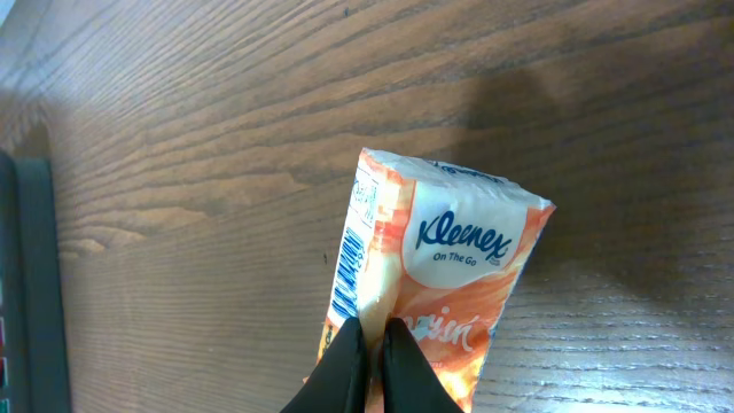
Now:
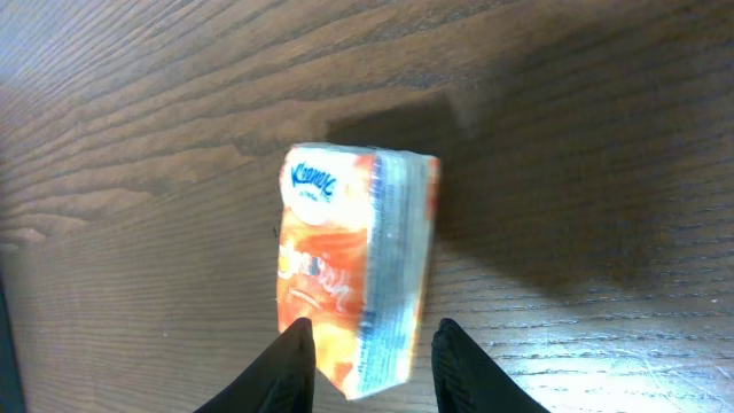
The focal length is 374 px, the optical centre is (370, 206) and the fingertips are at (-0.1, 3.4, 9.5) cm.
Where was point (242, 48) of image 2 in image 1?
[302, 84]
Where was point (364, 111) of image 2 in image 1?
[418, 148]
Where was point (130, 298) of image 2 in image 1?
[179, 312]
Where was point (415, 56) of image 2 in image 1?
[472, 98]
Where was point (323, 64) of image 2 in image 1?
[381, 102]
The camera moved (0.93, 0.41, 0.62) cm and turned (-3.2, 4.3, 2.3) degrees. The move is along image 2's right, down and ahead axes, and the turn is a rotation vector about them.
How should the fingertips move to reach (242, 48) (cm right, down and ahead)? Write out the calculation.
Same point in image 1: (302, 84)
Lens distortion: small
Corrected for the turn = (302, 84) rotated by (3.2, -4.3, -2.3) degrees = (265, 62)
Disparity in x = 265 − 242 = 23 px
Pixels from centre = 265 − 370 = -105 px
Depth = (focal length × move right − pixels from centre × move ahead) / disparity = (374 × 0.93 − (-105) × 0.62) / 23 = (347.82 − (-65.1)) / 23 = 412.92 / 23 = 18.0 cm
Right of the camera = (x − centre x) × depth / focal length = (242 − 370) × 18.0 / 374 = -6.2 cm
Down from the camera = (y − centre y) × depth / focal length = (48 − 206) × 18.0 / 374 = -7.6 cm
From the fingertips = (right, down, depth) − fingertips = (-6.2, -7.6, 18.0) − (-0.1, 3.4, 9.5) = (-6.1, -11.0, 8.5) cm
Would closing now pinch that exact spot? no
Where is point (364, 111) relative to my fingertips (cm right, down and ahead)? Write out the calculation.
Same point in image 1: (418, 148)
Lens distortion: small
Corrected for the turn = (418, 148) rotated by (3.2, -4.3, -2.3) degrees = (387, 126)
Disparity in x = 387 − 364 = 23 px
Pixels from centre = 387 − 370 = 17 px
Depth = (focal length × move right − pixels from centre × move ahead) / disparity = (374 × 0.93 − 17 × 0.62) / 23 = (347.82 − 10.54) / 23 = 337.28 / 23 = 14.7 cm
Right of the camera = (x − centre x) × depth / focal length = (364 − 370) × 14.7 / 374 = -0.2 cm
Down from the camera = (y − centre y) × depth / focal length = (111 − 206) × 14.7 / 374 = -3.7 cm
From the fingertips = (right, down, depth) − fingertips = (-0.2, -3.7, 14.7) − (-0.1, 3.4, 9.5) = (-0.1, -7.1, 5.2) cm
Would closing now pinch that exact spot? no
